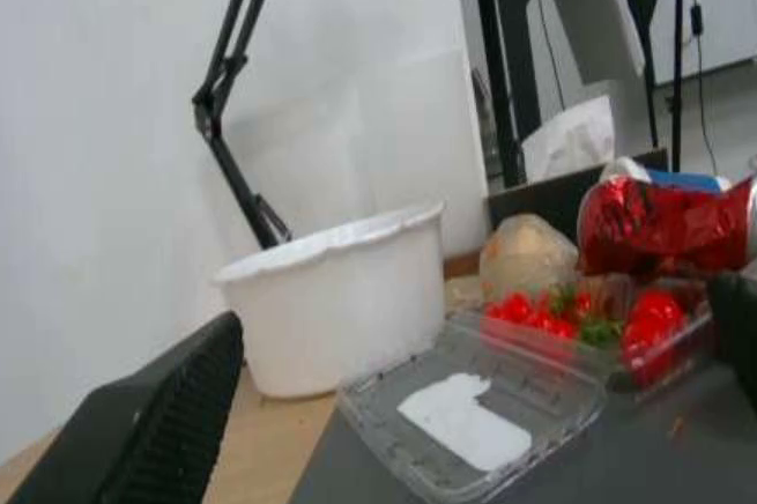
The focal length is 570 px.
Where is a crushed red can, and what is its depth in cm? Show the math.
Position in the image: (642, 228)
Edge pixels: (684, 190), (685, 273)
Size in the image = √((685 − 684)² + (273 − 190)²) = 83 px
Physical size ≈ 5.8 cm
Distance from the camera = focal length × physical size / size in the image = 570 × 5.8 / 83 = 39.8 cm
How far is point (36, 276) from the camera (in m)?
0.910
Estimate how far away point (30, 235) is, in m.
0.901
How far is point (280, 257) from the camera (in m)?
0.625
